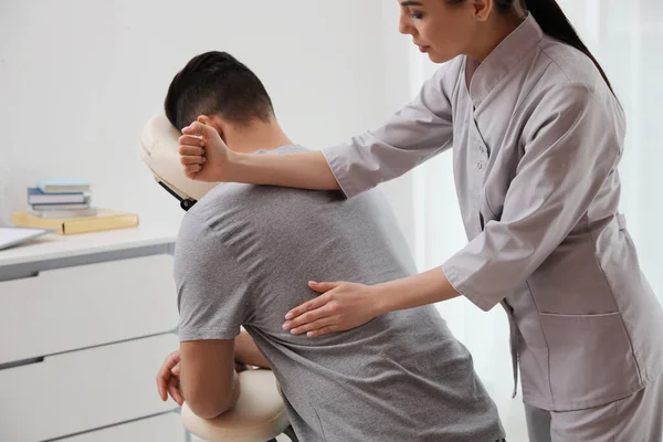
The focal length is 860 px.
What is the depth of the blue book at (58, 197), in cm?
251.4
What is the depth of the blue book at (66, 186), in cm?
252.0
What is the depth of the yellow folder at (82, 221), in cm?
251.8
